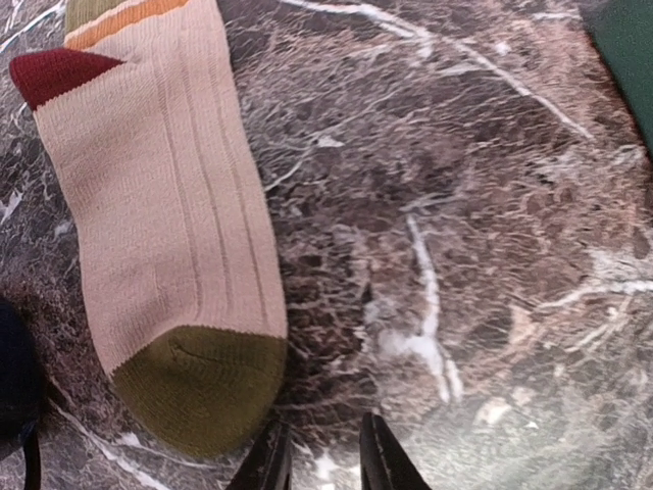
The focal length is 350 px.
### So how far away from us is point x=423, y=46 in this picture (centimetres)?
~13.2 centimetres

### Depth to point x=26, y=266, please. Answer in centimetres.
~12.2 centimetres

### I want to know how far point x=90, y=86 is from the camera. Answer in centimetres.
~11.5 centimetres

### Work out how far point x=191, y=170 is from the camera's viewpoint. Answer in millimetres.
~122 millimetres

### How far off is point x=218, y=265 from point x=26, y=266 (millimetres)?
~101 millimetres

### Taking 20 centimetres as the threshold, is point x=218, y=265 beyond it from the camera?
no

